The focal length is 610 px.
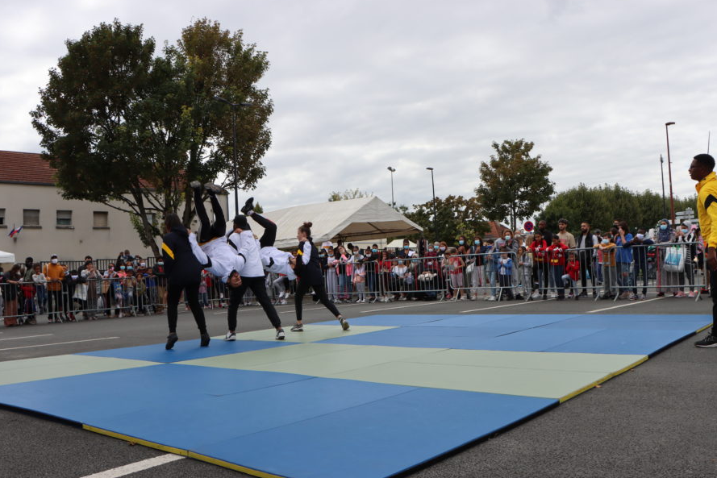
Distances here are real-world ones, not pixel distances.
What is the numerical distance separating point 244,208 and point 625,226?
9.37m

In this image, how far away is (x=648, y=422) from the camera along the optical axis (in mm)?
3778

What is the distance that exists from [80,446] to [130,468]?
2.37 ft

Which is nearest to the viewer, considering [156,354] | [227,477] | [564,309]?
[227,477]

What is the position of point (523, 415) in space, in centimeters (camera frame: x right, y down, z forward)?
(109, 116, 399)

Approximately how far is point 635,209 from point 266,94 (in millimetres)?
62489

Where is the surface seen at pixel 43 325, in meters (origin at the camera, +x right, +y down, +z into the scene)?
(-8.30, 2.28, 16.33)

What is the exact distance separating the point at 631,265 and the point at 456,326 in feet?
20.7

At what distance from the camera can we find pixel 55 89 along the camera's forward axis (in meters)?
24.6

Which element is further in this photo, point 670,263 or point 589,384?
point 670,263

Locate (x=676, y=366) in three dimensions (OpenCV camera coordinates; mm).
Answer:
(2908, 1166, 5530)

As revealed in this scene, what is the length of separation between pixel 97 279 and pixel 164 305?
83.3 inches

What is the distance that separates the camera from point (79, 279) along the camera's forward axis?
58.4 ft

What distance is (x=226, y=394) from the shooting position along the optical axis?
511 centimetres

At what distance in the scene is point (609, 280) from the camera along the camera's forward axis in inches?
557

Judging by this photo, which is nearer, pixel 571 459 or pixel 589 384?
pixel 571 459

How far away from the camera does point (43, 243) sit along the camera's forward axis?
3920cm

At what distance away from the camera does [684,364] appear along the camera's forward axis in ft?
18.3

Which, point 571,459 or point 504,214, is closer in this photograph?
point 571,459

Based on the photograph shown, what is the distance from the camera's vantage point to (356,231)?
26112 mm

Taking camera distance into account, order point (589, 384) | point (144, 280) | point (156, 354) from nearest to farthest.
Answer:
1. point (589, 384)
2. point (156, 354)
3. point (144, 280)

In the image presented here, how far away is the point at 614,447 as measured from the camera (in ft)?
11.0

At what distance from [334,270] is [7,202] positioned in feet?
90.9
